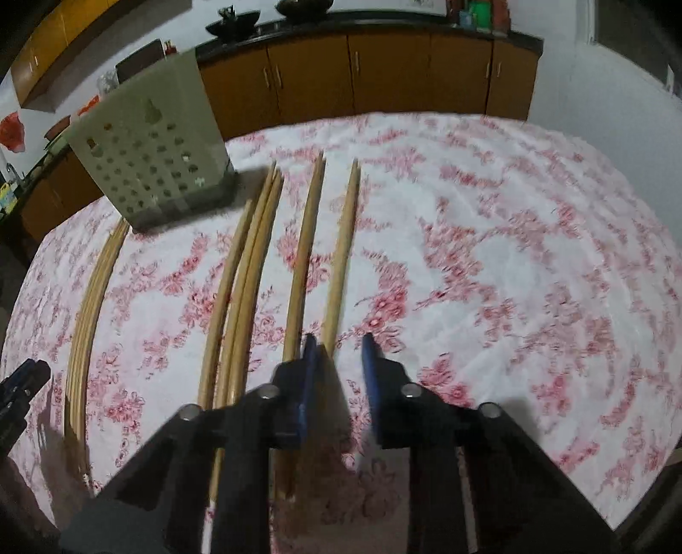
what depth is the floral tablecloth located at column 512, row 256 at
Report lengths in metres. Just the number. Answer: 0.154
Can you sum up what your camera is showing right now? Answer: My dark gripper is over a table with a red-and-white floral cloth, where several thin wooden sticks lie near a grey-green container with holes, and there are brown cabinets in the background.
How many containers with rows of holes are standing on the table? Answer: There is one.
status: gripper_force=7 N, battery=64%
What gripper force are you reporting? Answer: 7 N.
Which is closer: point column 172, row 191, point column 342, row 109? Answer: point column 172, row 191
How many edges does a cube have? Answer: A cube has 12 edges.
the depth at the perforated utensil holder located at column 149, row 162? Report lengths in metres. Just the number. Answer: 0.160
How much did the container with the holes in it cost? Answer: I can't tell its price from what I see.
